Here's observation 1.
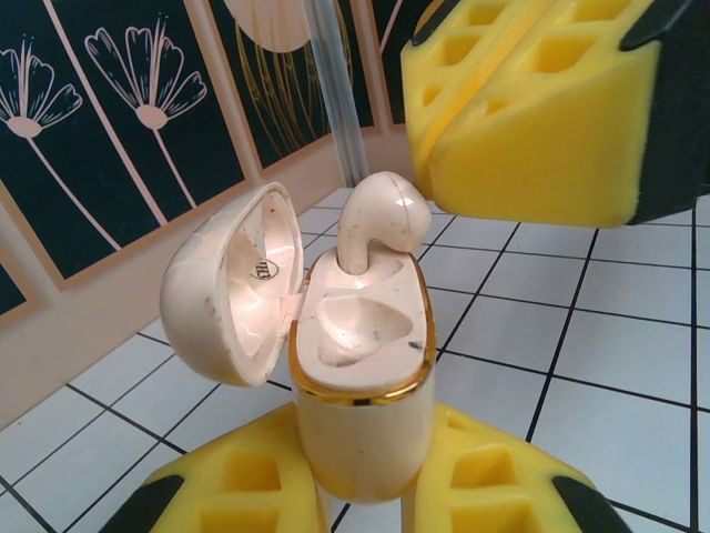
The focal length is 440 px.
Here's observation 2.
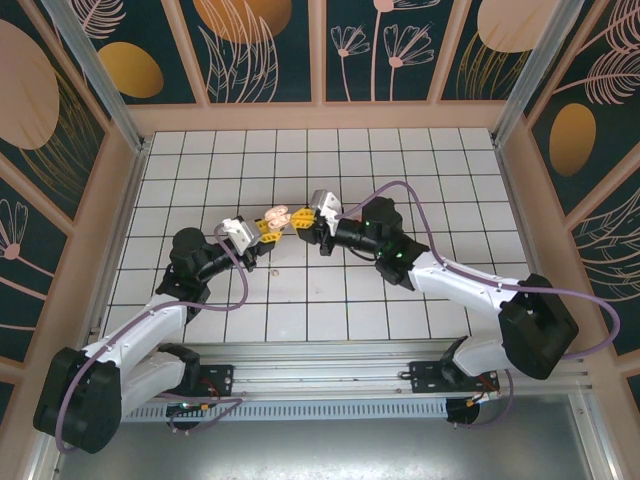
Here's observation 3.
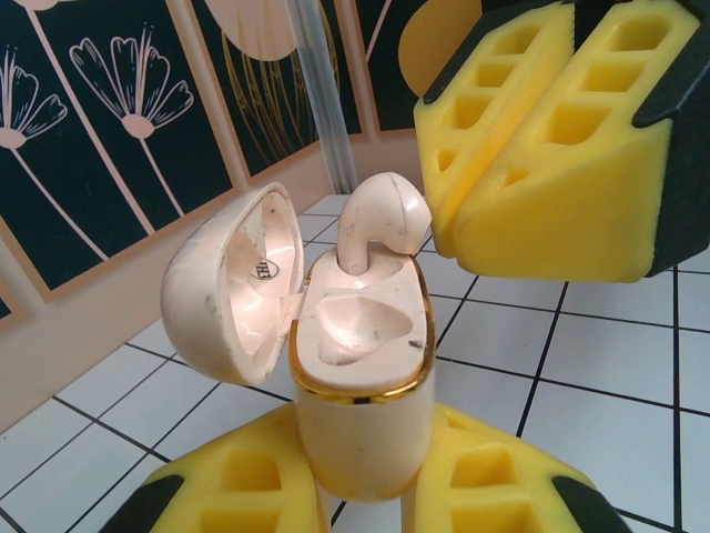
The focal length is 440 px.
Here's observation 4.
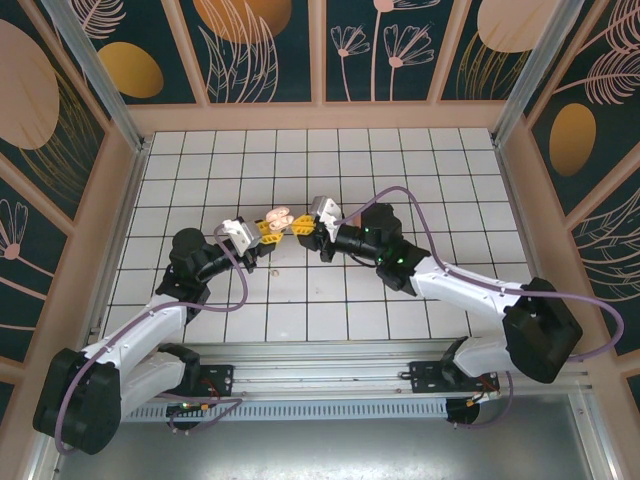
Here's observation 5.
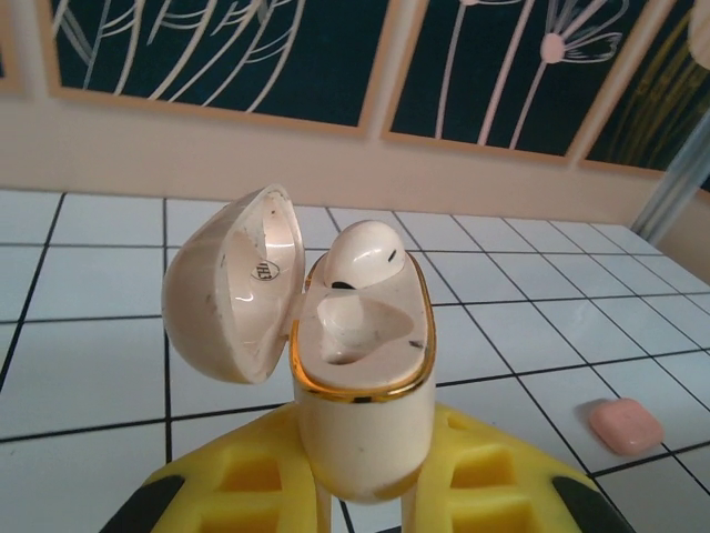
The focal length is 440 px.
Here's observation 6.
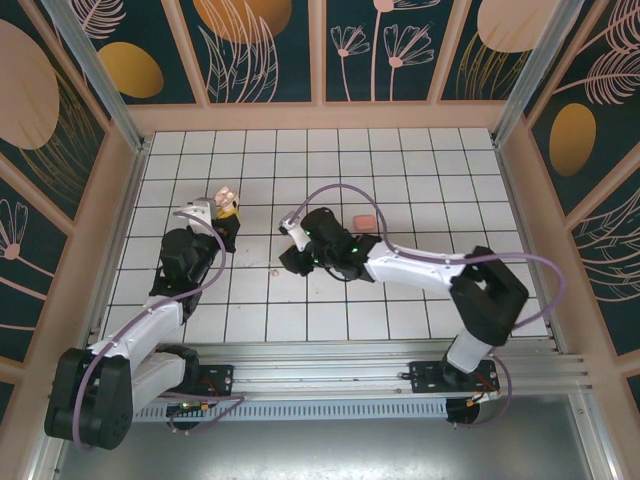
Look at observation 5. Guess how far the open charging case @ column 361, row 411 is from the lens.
The camera is 58 millimetres from the open charging case @ column 361, row 411.
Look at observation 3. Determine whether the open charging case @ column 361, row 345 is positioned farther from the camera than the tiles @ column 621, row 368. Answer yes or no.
no
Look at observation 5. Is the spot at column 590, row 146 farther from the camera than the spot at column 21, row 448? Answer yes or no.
yes
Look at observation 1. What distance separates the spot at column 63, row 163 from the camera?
Depth: 499 millimetres.
